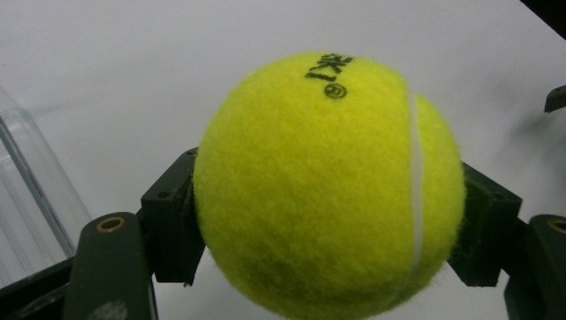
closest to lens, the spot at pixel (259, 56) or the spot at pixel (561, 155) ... The spot at pixel (259, 56)
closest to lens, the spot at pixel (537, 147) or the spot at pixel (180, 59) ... The spot at pixel (180, 59)
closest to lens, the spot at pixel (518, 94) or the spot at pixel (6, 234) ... The spot at pixel (6, 234)
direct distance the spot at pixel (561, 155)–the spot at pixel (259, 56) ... 33.5 centimetres
